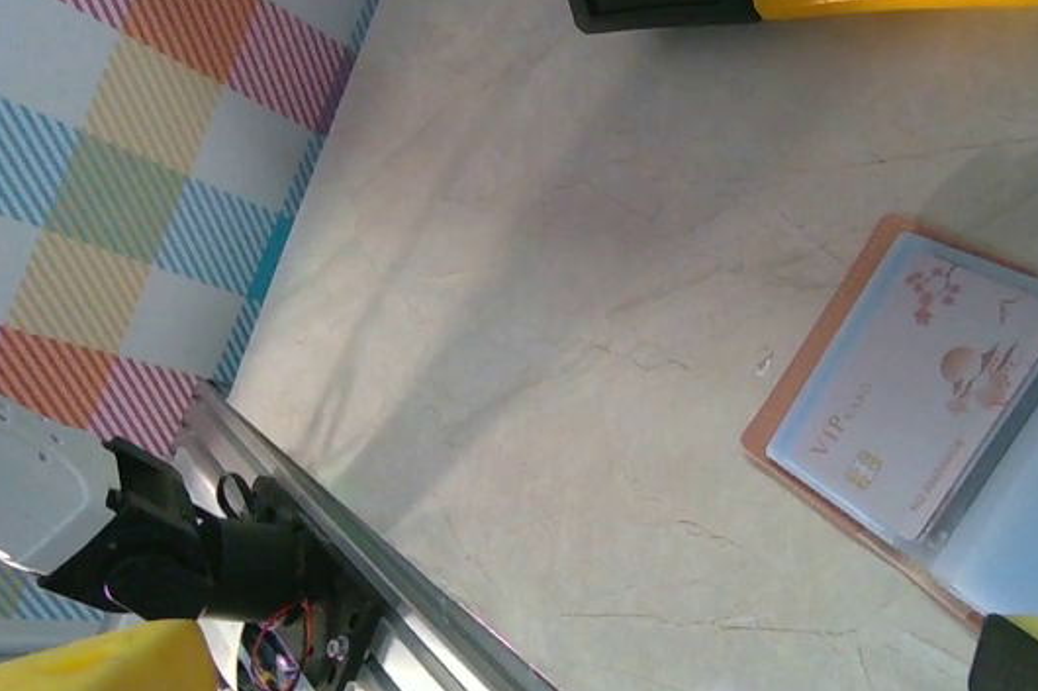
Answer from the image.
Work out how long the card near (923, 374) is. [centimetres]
around 8.9 centimetres
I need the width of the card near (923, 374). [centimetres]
around 6.3 centimetres
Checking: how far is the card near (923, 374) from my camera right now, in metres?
around 0.255 metres
